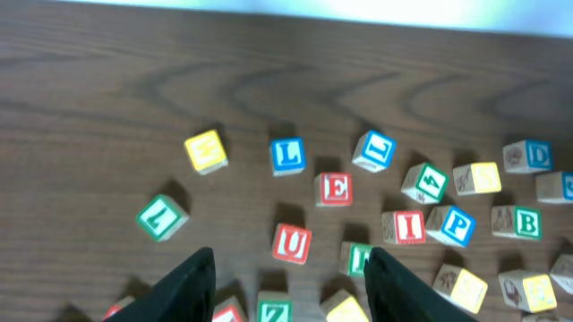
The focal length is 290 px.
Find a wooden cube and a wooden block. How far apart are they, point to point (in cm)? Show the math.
Wooden cube: at (525, 285), depth ~ 28.0 cm
Wooden block: at (162, 218), depth ~ 25.3 cm
Difference in the image plane ~ 34.8 cm
Depth difference = 28.0 - 25.3 = 2.7 cm
Straight-line distance = sqrt(difference in the image plane**2 + depth difference**2) = sqrt(34.8**2 + 2.7**2) = 34.9 cm
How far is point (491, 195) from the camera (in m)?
0.33
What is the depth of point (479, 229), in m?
0.32
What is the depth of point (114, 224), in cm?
27.5
